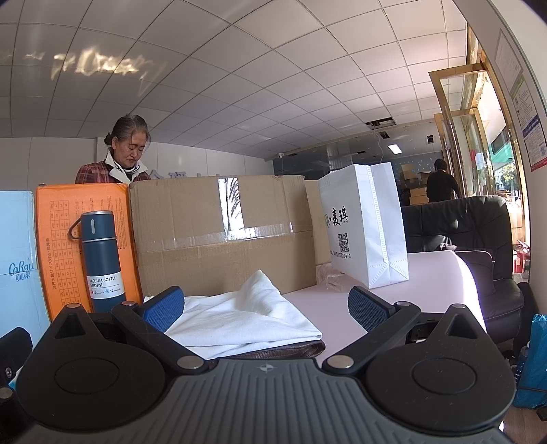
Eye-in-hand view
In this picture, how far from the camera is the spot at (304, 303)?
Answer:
I'd estimate 50.1 cm.
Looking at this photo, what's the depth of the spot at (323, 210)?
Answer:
I'd estimate 66.5 cm.
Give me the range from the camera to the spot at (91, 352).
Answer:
Somewhere near 5.2 cm.
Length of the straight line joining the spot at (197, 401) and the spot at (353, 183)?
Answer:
My estimate is 54.0 cm.
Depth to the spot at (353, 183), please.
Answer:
About 52.5 cm from the camera.
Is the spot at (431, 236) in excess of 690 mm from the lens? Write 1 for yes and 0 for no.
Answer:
1
